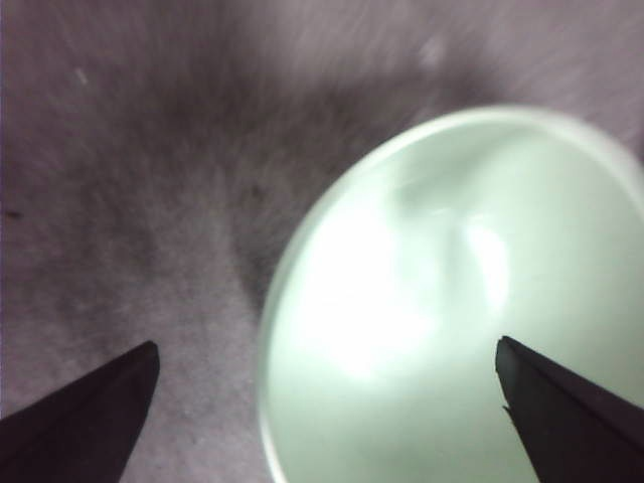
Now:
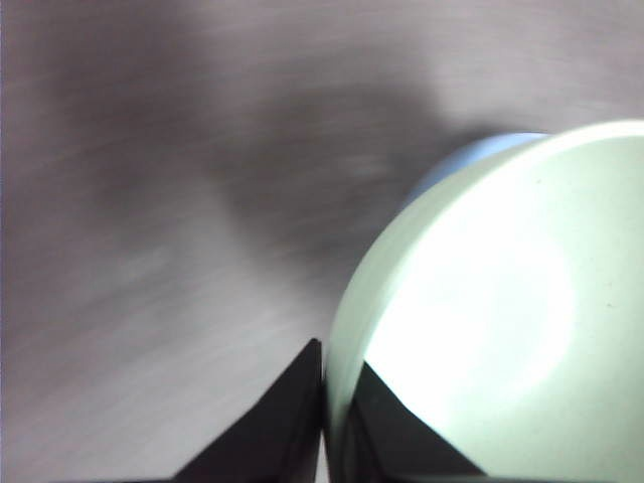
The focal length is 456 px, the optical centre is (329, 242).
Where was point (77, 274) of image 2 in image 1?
[388, 39]
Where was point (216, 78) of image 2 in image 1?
out of view
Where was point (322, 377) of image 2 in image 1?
on the gripper
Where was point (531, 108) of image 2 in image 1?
out of view
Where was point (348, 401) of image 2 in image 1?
on the gripper
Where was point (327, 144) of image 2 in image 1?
out of view
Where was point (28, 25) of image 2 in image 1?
out of view
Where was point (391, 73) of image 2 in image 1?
out of view
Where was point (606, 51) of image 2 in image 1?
out of view
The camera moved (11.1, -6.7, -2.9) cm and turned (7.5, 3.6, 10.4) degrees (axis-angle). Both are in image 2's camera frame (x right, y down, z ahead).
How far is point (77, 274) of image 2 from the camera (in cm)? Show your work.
Match in image 1: (388, 39)
Lens distortion: small
With the camera's turn undone = (388, 39) rotated by (-7.5, -3.6, -10.4) degrees = (327, 103)
Disparity in x = 327 − 77 = 250 px
Pixels from centre = 327 − 329 = -2 px
Depth = (focal length × move right − pixels from centre × move ahead) / disparity = (456 × 11.1 − (-2) × (-2.9)) / 250 = (5061.6 − 5.8) / 250 = 5055.8 / 250 = 20.2 cm
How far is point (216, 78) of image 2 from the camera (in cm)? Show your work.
Match in image 1: out of view, so can't triangulate
Depth ≈ 23.1 cm
